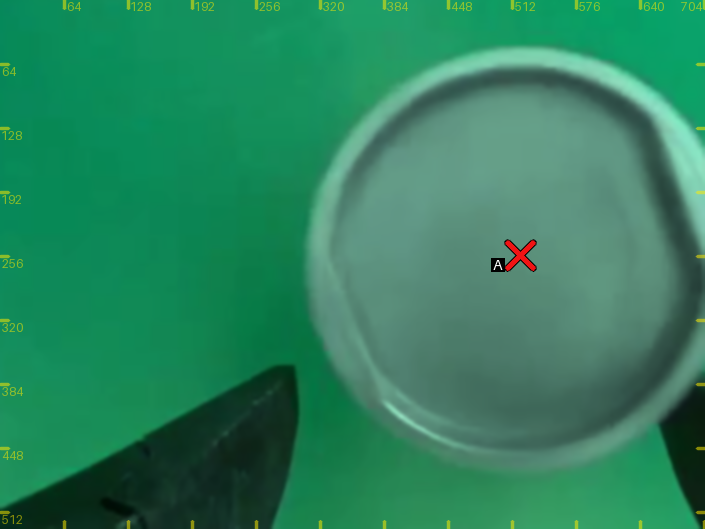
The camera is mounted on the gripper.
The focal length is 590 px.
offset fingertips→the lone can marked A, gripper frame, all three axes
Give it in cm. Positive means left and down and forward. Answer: [-0.3, -2.9, -0.6]
